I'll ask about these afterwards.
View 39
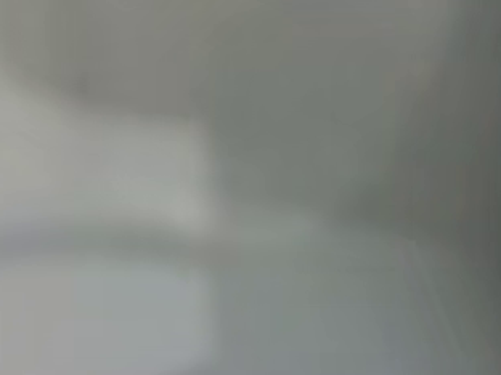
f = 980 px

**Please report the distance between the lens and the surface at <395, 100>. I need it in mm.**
174 mm.

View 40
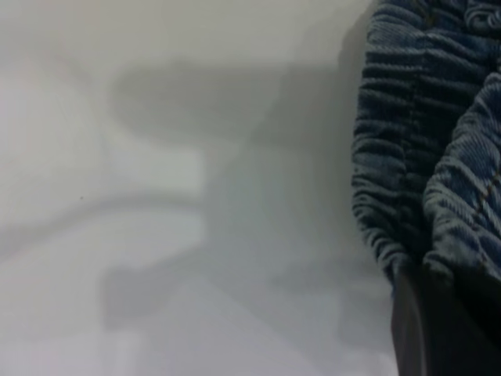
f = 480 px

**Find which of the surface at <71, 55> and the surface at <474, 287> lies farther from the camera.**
The surface at <71, 55>.

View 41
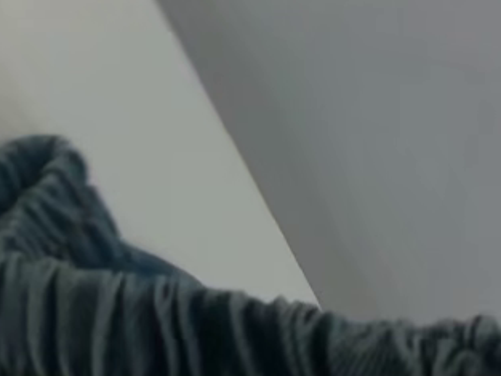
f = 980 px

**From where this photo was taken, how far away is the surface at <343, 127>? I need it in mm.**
493 mm.

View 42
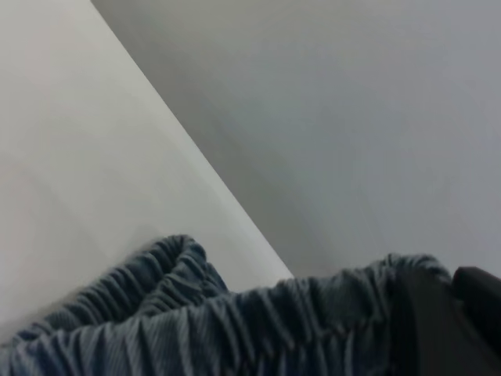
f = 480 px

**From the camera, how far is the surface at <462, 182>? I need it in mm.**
357 mm.

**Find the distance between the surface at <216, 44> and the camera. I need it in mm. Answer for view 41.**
479 mm.

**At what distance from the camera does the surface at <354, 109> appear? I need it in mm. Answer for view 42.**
352 mm.

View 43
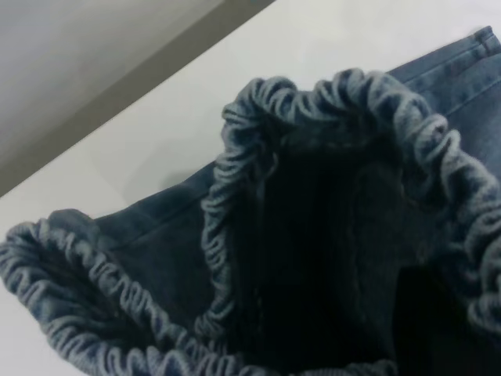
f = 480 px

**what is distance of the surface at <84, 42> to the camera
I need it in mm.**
376 mm.

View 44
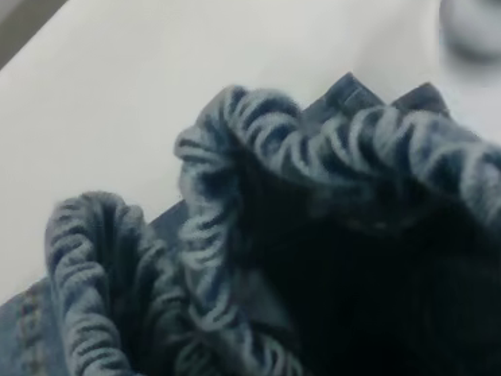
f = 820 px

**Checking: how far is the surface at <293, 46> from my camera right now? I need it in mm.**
436 mm.

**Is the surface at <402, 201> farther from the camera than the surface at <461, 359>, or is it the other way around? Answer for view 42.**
The surface at <402, 201>.

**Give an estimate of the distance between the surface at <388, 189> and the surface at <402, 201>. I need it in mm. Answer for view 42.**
15 mm.

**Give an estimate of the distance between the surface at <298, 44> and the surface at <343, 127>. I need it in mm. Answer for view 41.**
48 mm.

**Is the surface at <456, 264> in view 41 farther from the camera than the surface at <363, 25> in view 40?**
Yes.

